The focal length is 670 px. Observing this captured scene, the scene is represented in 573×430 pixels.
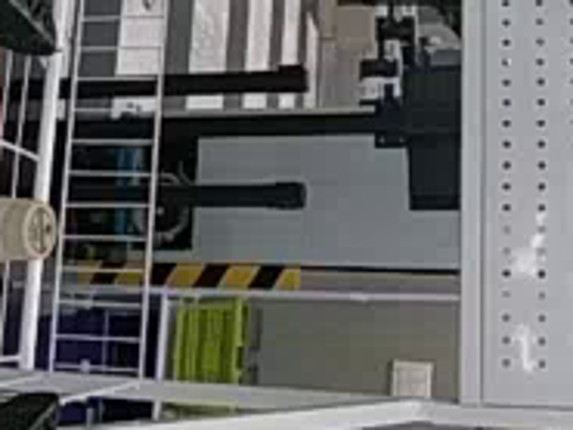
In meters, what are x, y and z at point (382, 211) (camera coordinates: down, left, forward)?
(-0.010, -0.310, 2.144)

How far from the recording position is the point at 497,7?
0.509m

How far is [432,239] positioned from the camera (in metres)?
2.093

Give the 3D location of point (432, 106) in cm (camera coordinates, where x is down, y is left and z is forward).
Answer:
(-23.0, -31.0, 141.2)

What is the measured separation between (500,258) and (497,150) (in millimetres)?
81

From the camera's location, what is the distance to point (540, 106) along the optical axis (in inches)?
19.36

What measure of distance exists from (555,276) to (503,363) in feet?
0.238

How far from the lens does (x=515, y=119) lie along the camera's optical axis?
1.613 feet

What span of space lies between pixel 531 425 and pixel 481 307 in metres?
0.087

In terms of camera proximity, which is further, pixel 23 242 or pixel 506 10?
pixel 506 10

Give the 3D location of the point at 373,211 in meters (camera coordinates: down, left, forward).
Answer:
(-0.010, -0.281, 2.150)

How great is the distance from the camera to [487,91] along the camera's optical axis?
499 millimetres

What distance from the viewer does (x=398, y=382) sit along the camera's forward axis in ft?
6.271

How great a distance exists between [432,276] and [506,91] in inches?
63.11

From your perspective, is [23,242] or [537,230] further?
[537,230]

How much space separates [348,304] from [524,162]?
157.5 cm

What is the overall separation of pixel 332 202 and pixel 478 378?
172.5cm

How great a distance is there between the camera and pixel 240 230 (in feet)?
7.363

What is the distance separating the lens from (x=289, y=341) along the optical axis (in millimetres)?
2037

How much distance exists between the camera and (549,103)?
489 millimetres
